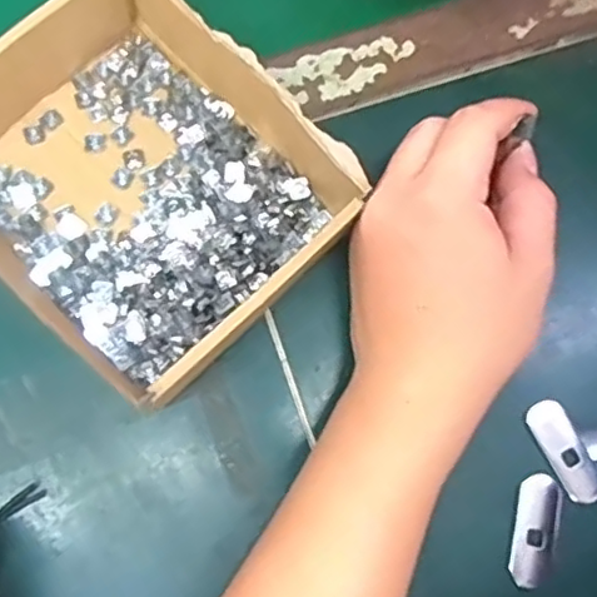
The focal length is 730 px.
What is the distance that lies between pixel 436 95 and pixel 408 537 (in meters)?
0.228

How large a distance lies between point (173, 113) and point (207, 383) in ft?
0.461

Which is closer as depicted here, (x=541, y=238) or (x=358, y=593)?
(x=358, y=593)

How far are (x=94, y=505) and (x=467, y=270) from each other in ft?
0.653

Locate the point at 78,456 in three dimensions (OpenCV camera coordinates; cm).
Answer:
(-10.5, 7.5, 34.2)

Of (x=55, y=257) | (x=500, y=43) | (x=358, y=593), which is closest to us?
(x=358, y=593)

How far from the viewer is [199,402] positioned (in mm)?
352

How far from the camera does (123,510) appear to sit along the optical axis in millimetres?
339

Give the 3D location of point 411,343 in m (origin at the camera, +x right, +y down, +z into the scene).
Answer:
(0.046, 0.018, 0.302)

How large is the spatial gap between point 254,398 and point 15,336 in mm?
121

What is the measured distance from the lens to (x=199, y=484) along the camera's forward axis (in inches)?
13.60

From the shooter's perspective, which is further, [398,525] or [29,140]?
[29,140]

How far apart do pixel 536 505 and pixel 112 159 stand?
268mm

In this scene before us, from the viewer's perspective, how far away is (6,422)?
0.343 meters

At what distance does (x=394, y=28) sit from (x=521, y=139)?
0.104 metres

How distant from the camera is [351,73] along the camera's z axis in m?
0.393

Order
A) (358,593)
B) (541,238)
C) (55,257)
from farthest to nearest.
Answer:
(55,257), (541,238), (358,593)

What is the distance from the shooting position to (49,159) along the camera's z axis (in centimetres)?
36.6

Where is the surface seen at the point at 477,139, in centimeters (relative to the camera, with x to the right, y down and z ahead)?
(7.5, -6.7, 31.3)

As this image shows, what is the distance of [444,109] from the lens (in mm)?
396

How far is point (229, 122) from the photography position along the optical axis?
372mm

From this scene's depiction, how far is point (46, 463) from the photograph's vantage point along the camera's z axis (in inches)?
13.45

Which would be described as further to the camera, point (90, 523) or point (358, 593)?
point (90, 523)
